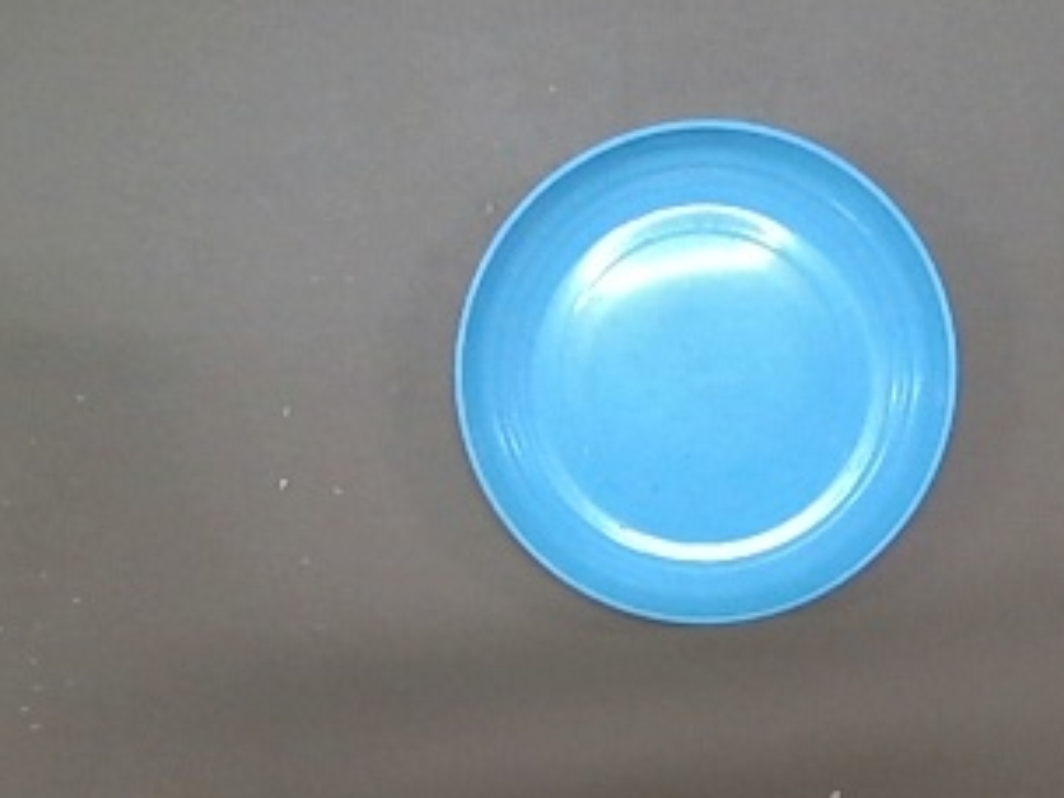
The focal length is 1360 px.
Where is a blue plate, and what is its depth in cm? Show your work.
Position in the image: (712, 334)
Edges: (456, 372), (953, 372)
Apparent size = 953 - 456 = 497 px
Physical size ≈ 19.8 cm
Depth = focal length × physical size / apparent size = 1360 × 19.8 / 497 = 54.2 cm
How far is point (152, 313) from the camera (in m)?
0.559
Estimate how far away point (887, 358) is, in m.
0.549
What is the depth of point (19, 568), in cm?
57.5
